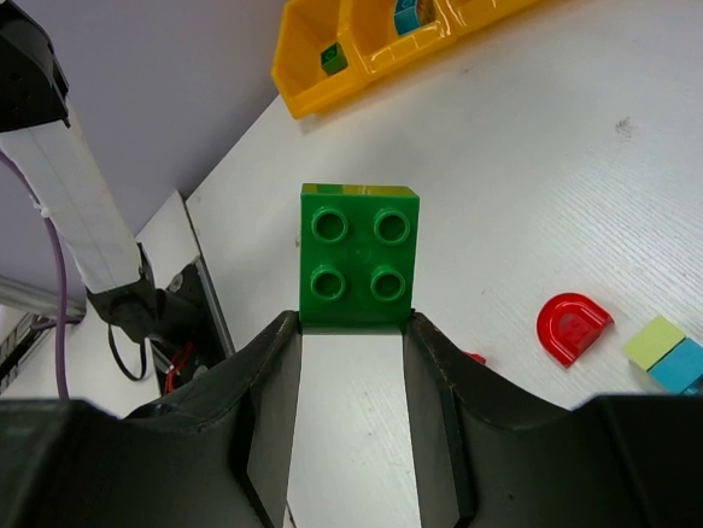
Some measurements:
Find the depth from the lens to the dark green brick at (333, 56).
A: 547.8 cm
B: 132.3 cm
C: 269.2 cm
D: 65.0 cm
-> D: 65.0 cm
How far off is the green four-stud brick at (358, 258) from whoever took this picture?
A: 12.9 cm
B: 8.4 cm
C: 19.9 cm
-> A: 12.9 cm
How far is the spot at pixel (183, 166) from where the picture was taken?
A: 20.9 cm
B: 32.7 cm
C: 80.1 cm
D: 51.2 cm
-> C: 80.1 cm
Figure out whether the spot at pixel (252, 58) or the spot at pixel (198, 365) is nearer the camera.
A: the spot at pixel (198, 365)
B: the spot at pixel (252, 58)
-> A: the spot at pixel (198, 365)
